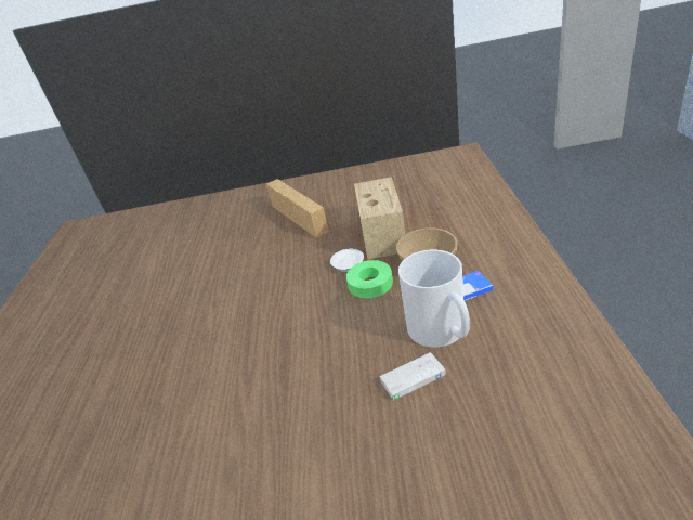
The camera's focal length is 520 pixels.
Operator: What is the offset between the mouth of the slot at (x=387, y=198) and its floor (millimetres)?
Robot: 3mm
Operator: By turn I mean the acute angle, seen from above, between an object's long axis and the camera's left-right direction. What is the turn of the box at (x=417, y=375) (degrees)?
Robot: 24 degrees
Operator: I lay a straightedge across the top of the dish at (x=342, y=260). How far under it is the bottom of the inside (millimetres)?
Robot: 9mm
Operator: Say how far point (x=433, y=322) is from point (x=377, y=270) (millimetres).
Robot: 175mm
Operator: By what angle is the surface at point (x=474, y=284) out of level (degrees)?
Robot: 1 degree
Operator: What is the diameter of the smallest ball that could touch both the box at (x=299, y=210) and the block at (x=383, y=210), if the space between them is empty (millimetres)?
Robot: 61mm
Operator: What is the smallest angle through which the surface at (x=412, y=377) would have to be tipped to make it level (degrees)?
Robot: 1 degree
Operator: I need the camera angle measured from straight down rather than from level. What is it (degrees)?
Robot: 55 degrees
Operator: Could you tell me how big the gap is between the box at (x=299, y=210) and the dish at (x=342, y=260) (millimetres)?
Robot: 81mm
